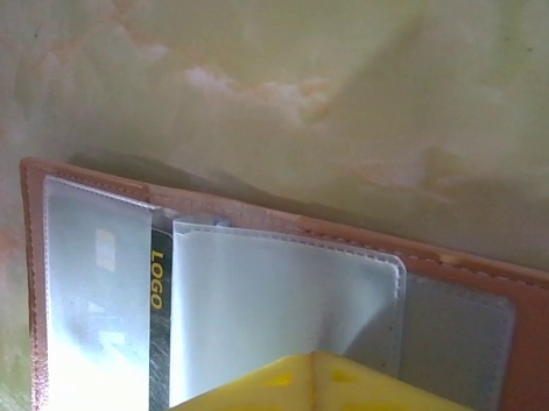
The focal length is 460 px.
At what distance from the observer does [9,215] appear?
175mm

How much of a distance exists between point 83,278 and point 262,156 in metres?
0.070

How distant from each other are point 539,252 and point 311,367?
0.044m

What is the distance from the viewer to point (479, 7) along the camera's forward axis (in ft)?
0.239

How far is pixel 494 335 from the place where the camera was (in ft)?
0.254

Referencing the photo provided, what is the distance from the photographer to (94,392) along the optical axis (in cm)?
14.2

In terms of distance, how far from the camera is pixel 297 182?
0.099 metres

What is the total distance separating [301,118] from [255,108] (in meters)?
0.012

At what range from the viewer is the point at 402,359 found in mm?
88

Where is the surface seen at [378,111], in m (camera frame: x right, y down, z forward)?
(0.020, -0.018, 0.086)

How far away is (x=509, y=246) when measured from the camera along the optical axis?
75 millimetres

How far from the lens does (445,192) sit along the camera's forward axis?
80 mm

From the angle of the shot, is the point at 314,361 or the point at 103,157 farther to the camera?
the point at 103,157

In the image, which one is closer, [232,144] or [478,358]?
[478,358]

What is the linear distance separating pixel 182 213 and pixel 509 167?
0.237 feet

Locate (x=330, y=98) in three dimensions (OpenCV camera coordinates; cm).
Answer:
(1.1, -2.2, 9.2)

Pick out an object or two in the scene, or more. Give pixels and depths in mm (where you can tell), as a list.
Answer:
- black card [160,337]: 120 mm
- clear sleeve [277,302]

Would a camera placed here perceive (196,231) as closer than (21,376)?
Yes
